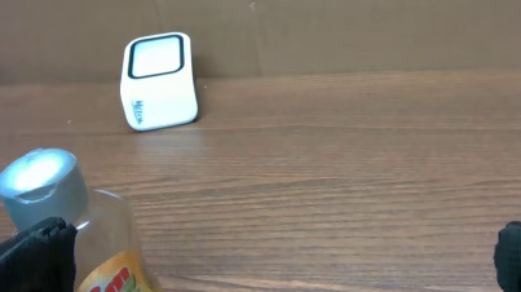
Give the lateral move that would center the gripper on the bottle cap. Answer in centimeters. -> left by 11.2 centimetres
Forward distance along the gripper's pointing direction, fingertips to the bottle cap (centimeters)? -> around 7.4 centimetres
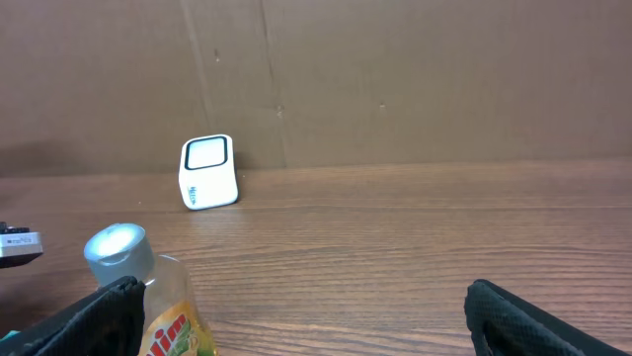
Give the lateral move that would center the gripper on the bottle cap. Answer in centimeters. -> left by 11.2 centimetres
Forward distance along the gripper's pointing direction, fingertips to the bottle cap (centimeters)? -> around 7.4 centimetres
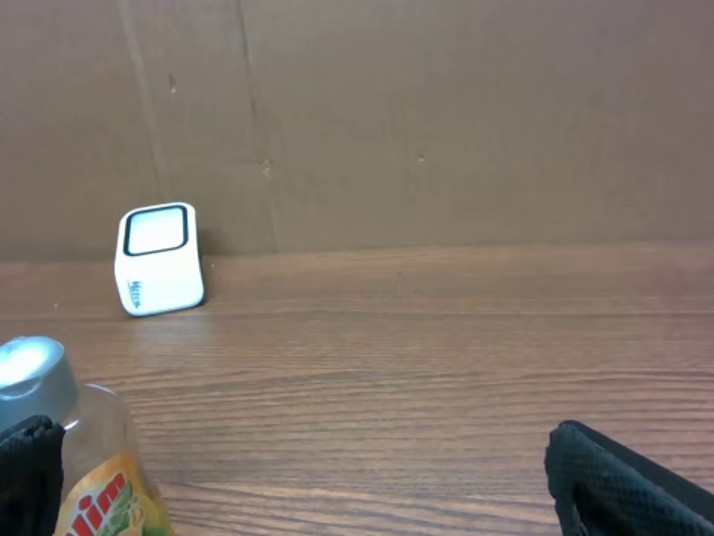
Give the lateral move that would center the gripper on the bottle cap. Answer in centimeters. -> left by 11.2 centimetres
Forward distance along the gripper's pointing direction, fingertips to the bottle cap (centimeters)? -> around 7.4 centimetres
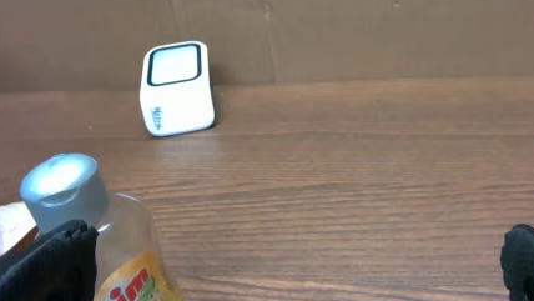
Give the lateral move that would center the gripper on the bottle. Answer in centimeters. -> left by 10.5 centimetres
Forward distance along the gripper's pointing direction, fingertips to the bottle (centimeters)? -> around 6.6 centimetres
